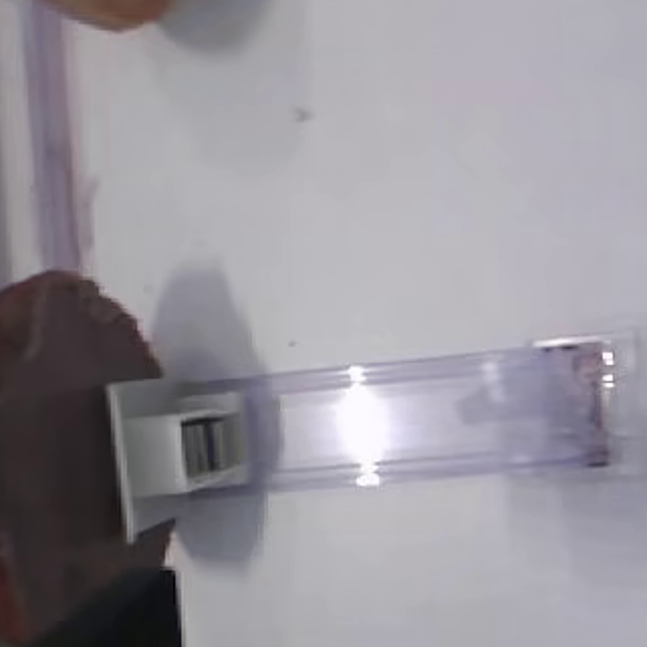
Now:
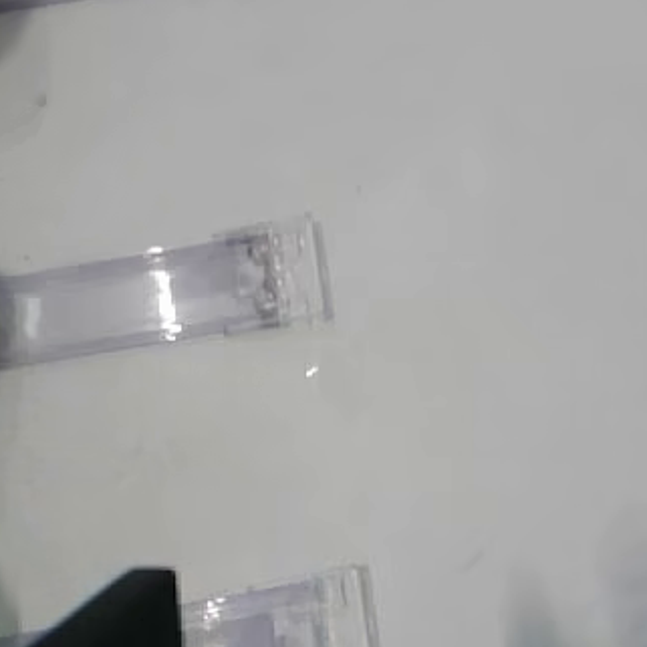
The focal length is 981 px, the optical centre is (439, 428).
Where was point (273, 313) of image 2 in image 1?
[599, 450]
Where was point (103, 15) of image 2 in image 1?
out of view
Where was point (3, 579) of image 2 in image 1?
out of view
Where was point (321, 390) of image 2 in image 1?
out of view
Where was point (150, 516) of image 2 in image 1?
out of view
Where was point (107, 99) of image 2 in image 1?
[385, 118]
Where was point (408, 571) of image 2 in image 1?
out of view
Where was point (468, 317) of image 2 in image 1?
out of view
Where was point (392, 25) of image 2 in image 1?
out of view
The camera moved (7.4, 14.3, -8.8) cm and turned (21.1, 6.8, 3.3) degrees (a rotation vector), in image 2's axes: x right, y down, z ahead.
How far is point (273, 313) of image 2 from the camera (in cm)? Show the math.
Match in image 1: (599, 450)
Lens distortion: small
Corrected for the turn = (599, 450) rotated by (-21.1, -6.8, -3.3) degrees = (500, 823)
Shift in y = 823 − 313 = 510 px
Pixels from centre = 823 − 428 = 395 px
Depth = (focal length × move down − pixels from centre × move ahead) ÷ shift = (981 × 14.3 − 395 × (-8.8)) ÷ 510 = (14028.3 − (-3476)) ÷ 510 = 17504.3 ÷ 510 = 34.3 cm
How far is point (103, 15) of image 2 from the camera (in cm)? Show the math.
Match in image 1: out of view, so can't triangulate
Estimated depth ≈ 38.2 cm
